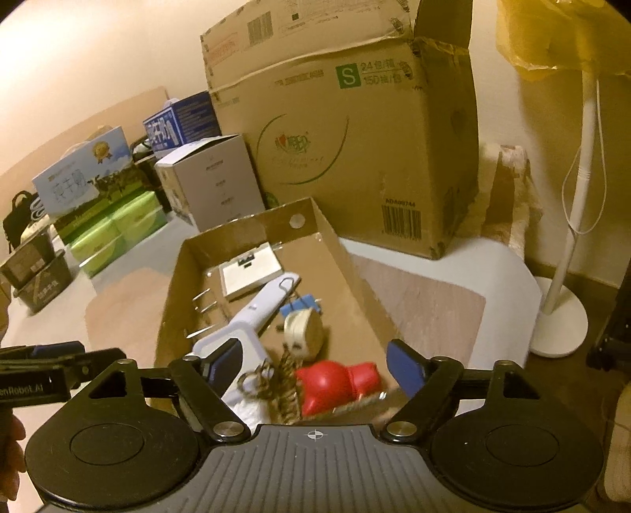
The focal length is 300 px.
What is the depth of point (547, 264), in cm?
81.1
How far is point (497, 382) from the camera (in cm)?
7.0
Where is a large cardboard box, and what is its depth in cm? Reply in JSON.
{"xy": [342, 146], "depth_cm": 34.8}
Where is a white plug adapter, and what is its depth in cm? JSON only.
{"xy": [302, 330], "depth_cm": 26.2}
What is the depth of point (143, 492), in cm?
3.4
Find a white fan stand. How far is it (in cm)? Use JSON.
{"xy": [563, 300], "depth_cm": 72.4}
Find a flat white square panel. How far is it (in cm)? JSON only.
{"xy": [250, 272], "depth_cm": 42.0}
